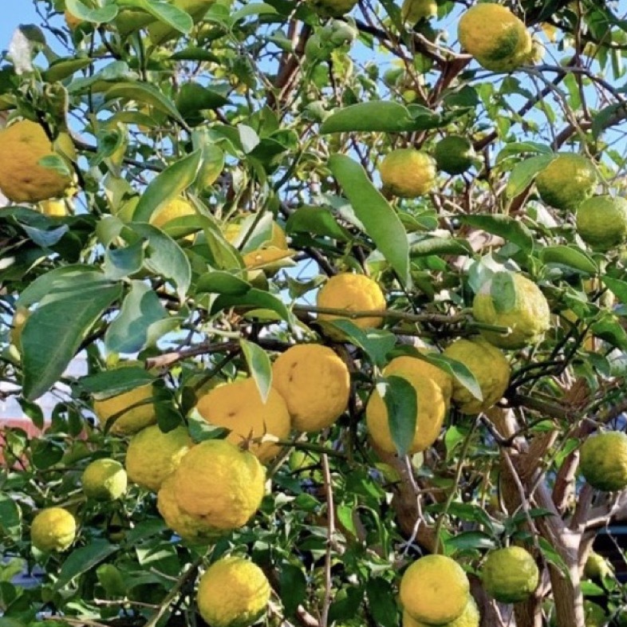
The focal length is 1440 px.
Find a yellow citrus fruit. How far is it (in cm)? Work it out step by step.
Location: (218, 484)
Endpoints: (176, 467), (262, 500)
Apparent size = √((262 − 176)² + (500 − 467)²) = 92 px
Physical size ≈ 7.3 cm
Distance = focal length × physical size ÷ apparent size = 1440 × 7.3 ÷ 92 = 114.3 cm
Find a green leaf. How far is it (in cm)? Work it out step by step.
Location: (374, 215)
Endpoints: (337, 155), (410, 284)
Apparent size = √((410 − 337)² + (284 − 155)²) = 148 px
Physical size ≈ 11.5 cm
Distance = focal length × physical size ÷ apparent size = 1440 × 11.5 ÷ 148 = 111.9 cm
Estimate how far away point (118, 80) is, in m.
1.210
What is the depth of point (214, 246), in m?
1.112
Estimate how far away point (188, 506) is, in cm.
115.1
